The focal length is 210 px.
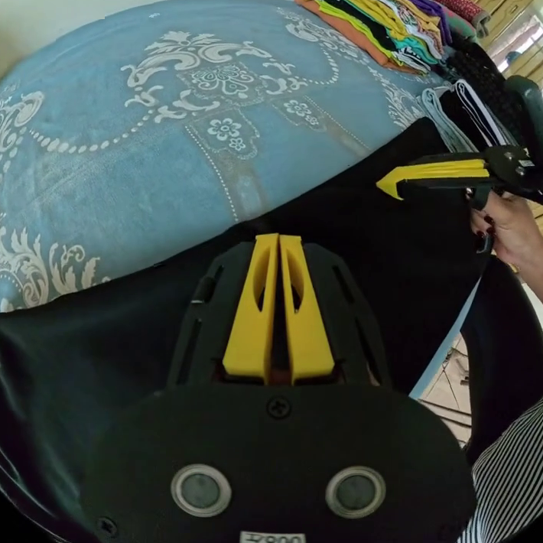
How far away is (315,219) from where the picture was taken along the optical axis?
29.2 cm

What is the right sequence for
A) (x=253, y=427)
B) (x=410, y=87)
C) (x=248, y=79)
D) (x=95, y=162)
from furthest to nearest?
(x=410, y=87) > (x=248, y=79) > (x=95, y=162) > (x=253, y=427)

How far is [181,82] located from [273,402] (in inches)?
19.60

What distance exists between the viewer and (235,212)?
0.923ft

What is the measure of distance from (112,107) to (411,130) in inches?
27.50

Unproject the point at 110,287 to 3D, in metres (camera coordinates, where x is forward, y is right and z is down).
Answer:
(0.213, -0.190, 0.023)

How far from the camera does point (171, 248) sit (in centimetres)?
25.5

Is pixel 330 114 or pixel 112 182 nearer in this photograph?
pixel 112 182

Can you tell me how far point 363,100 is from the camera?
402mm

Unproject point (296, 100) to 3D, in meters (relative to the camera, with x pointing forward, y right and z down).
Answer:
(0.345, 0.049, -0.345)

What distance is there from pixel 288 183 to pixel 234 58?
371 millimetres

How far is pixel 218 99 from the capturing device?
0.999 feet

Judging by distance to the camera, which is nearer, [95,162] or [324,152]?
[95,162]

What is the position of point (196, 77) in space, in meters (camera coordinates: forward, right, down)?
(0.302, -0.159, -0.383)

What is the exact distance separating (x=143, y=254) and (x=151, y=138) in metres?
0.190

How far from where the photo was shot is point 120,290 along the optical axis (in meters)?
0.214

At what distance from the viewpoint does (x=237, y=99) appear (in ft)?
1.030

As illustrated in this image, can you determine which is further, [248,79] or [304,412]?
[248,79]

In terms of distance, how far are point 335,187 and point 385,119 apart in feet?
1.045

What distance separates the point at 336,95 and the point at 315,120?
13.9cm

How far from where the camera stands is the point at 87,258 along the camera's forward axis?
224 millimetres

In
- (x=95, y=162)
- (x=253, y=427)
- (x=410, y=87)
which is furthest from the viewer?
(x=410, y=87)

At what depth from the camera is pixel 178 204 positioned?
265 millimetres
